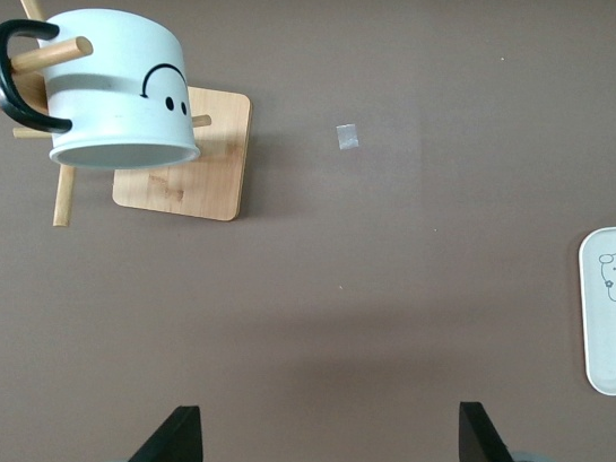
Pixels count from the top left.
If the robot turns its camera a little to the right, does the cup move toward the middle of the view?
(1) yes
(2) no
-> 2
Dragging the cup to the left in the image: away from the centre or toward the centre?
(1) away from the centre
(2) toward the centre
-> 1
